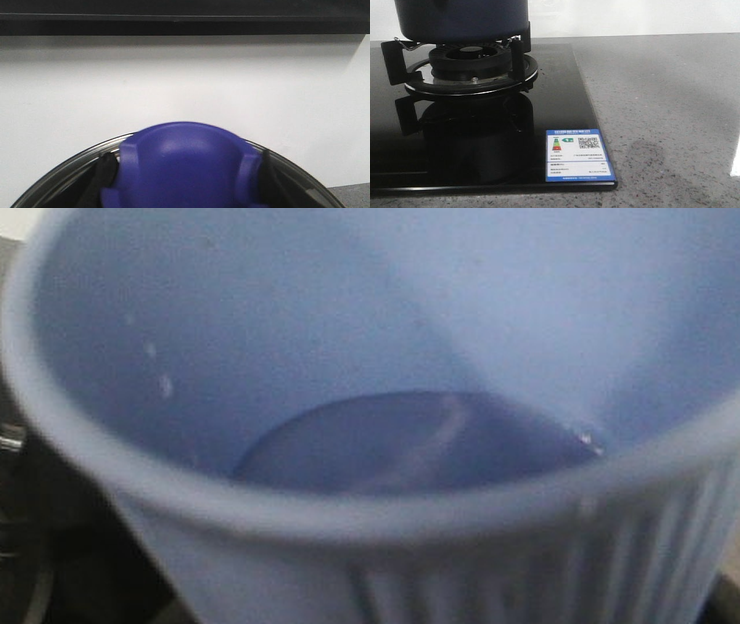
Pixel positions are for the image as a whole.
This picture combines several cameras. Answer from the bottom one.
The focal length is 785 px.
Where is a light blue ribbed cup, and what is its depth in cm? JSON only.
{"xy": [422, 255], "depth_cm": 12.2}
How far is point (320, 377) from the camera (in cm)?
12.8
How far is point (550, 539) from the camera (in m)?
0.06
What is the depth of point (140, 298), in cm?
10.0
